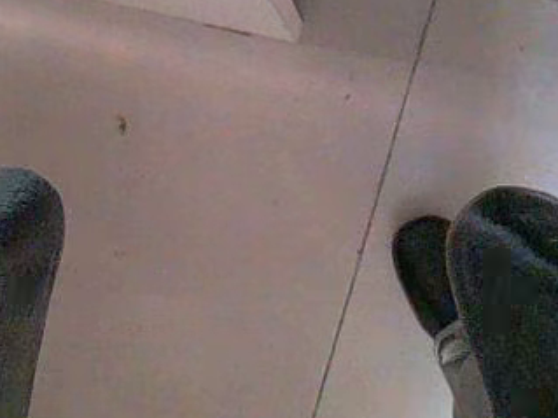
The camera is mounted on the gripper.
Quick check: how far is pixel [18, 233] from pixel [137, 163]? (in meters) 0.601
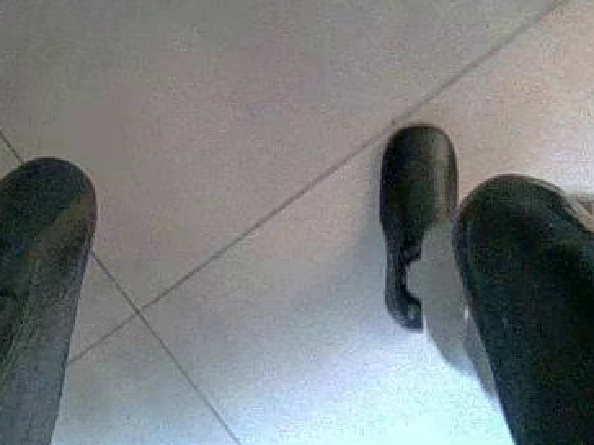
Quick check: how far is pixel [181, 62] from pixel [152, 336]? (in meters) 0.275
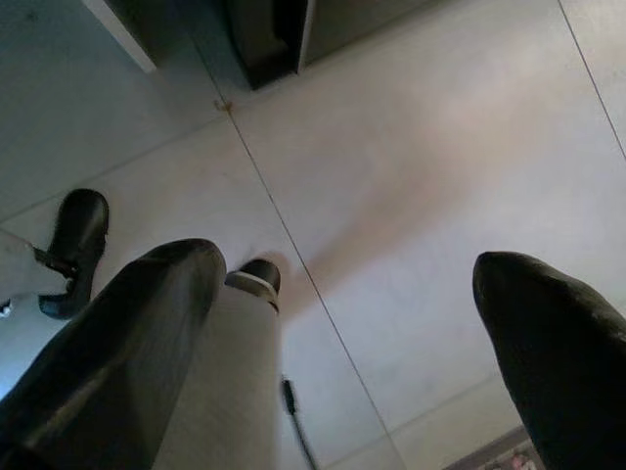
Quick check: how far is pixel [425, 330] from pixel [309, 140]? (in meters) 0.370
